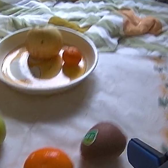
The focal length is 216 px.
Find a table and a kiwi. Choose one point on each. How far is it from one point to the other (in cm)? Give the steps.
Table: pixel (127, 99), depth ≈ 33.8 cm
Kiwi: pixel (103, 141), depth ≈ 24.2 cm
Difference across the image ≈ 7.5 cm
Depth difference = 33.8 - 24.2 = 9.6 cm
Total distance = sqrt(difference across the image^2 + depth difference^2) = sqrt(7.5^2 + 9.6^2) = 12.2 cm
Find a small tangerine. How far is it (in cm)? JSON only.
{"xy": [71, 55], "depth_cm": 37.4}
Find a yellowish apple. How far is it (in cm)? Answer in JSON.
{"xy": [44, 43], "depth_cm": 36.9}
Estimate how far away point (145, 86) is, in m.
0.360
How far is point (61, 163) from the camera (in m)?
0.219
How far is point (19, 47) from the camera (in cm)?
42.6
